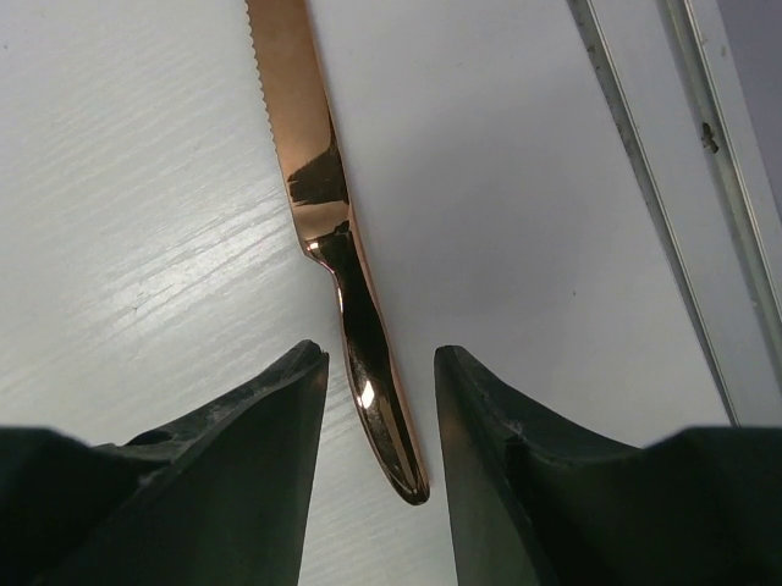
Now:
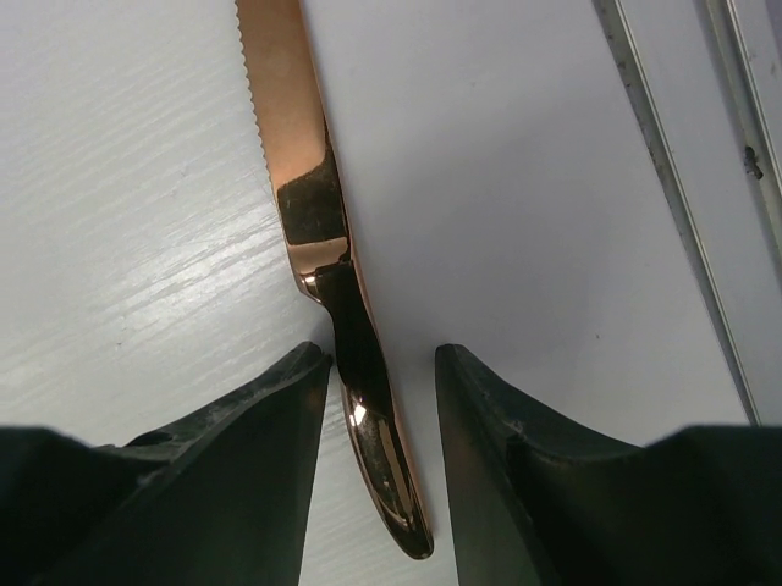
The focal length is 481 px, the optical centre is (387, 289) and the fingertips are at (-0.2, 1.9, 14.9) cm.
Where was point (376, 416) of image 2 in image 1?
[376, 383]
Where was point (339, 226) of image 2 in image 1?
[339, 195]
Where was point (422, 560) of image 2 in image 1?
[418, 506]
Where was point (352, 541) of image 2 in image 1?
[354, 491]
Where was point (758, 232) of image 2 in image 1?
[715, 201]
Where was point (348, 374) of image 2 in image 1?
[351, 337]
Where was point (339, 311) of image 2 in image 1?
[340, 275]
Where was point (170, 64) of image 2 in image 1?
[183, 46]
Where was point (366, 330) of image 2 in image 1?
[366, 300]
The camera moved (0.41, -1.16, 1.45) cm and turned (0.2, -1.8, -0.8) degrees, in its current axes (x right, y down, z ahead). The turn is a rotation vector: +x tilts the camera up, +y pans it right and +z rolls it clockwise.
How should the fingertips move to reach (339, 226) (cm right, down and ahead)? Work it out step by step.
Same point in image 1: (339, 195)
Lens distortion: small
Corrected for the turn = (339, 195) rotated by (-0.2, 1.8, 0.8) degrees = (356, 196)
Shift in y = 196 - 226 = -30 px
Pixels from centre = 196 - 289 = -93 px
Depth = (focal length * move down - pixels from centre * move ahead) / shift = (481 * (-1.16) - (-93) * 1.45) / (-30) = (-557.96 - (-134.85)) / (-30) = -423.11 / (-30) = 14.1 cm
Right of the camera = (x - centre x) * depth / focal length = (339 - 387) * 14.1 / 481 = -1.4 cm
Down from the camera = (y - centre y) * depth / focal length = (226 - 289) * 14.1 / 481 = -1.8 cm
Offset = (right, down, depth) - fingertips = (-1.4, -1.8, 14.1) - (-0.2, 1.9, 14.9) = (-1.2, -3.7, -0.8) cm
Would closing now pinch that exact spot? no
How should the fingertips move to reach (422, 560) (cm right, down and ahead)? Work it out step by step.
Same point in image 1: (418, 506)
Lens distortion: small
Corrected for the turn = (418, 506) rotated by (-0.2, 1.8, 0.8) degrees = (430, 509)
Shift in y = 509 - 560 = -51 px
Pixels from centre = 509 - 289 = 220 px
Depth = (focal length * move down - pixels from centre * move ahead) / shift = (481 * (-1.16) - 220 * 1.45) / (-51) = (-557.96 - 319) / (-51) = -876.96 / (-51) = 17.2 cm
Right of the camera = (x - centre x) * depth / focal length = (422 - 387) * 17.2 / 481 = 1.3 cm
Down from the camera = (y - centre y) * depth / focal length = (560 - 289) * 17.2 / 481 = 9.7 cm
Offset = (right, down, depth) - fingertips = (1.3, 9.7, 17.2) - (-0.2, 1.9, 14.9) = (1.5, 7.8, 2.3) cm
Would closing now pinch that exact spot? no
